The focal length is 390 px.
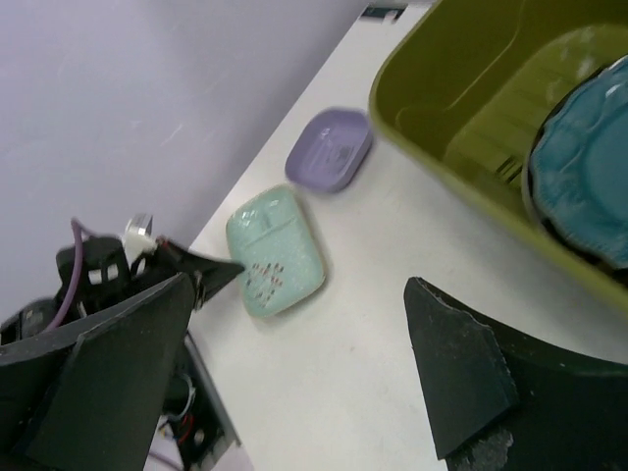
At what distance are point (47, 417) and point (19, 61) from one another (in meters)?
0.690

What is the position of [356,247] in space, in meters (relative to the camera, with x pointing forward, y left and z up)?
(0.528, -0.058, -0.009)

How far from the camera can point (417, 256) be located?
466mm

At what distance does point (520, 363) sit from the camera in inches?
2.77

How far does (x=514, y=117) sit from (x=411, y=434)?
36.6 cm

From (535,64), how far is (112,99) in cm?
63.2

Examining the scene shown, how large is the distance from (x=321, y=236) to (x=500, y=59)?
1.046ft

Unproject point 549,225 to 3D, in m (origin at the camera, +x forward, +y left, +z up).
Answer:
(0.322, -0.198, 0.014)

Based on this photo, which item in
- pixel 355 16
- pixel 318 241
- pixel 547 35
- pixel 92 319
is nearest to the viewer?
pixel 92 319

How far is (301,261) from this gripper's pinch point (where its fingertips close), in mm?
414

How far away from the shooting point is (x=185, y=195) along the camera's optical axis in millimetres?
795

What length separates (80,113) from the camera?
629 mm

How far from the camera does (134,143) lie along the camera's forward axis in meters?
0.695

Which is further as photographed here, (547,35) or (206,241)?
(206,241)

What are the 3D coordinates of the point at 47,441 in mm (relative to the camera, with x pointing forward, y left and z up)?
(70, 49, -37)

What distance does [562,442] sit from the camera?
6.1 centimetres

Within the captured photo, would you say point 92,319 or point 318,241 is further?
point 318,241

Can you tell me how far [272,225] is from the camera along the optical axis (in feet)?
2.110

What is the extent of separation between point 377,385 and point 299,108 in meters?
0.539

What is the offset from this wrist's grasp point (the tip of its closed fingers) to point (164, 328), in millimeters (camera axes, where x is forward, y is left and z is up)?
(-29, 41, -11)

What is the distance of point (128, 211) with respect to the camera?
747mm

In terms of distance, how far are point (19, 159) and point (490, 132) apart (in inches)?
27.66

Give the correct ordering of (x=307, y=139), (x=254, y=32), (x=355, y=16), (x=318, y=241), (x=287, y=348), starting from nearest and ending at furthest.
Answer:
1. (x=287, y=348)
2. (x=318, y=241)
3. (x=307, y=139)
4. (x=254, y=32)
5. (x=355, y=16)

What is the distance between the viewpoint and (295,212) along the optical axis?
0.617m

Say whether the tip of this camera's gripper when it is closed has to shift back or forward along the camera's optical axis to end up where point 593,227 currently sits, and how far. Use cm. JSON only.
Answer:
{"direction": "forward", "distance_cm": 14.9}

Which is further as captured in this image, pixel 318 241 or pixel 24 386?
pixel 318 241

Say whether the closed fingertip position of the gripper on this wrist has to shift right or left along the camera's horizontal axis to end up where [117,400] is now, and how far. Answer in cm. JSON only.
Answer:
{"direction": "left", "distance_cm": 4.1}
